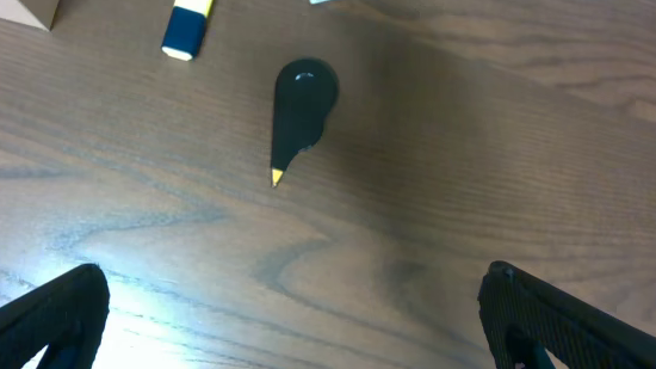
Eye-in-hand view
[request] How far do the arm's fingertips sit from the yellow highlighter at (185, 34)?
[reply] 23.2 centimeters
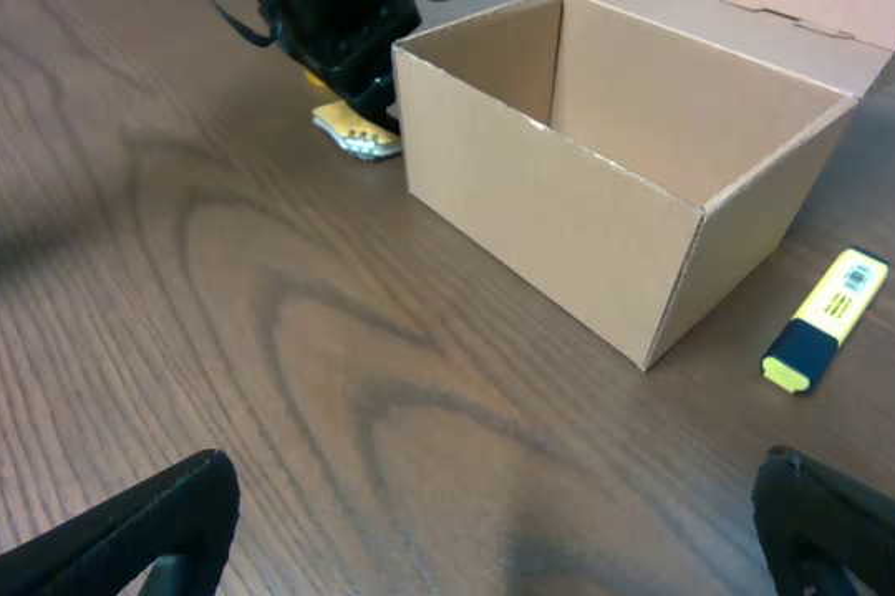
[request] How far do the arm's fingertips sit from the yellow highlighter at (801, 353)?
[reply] 21.8 centimeters
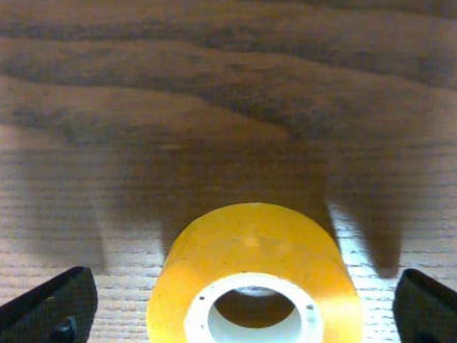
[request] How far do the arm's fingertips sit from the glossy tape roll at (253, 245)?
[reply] 2.2 centimeters
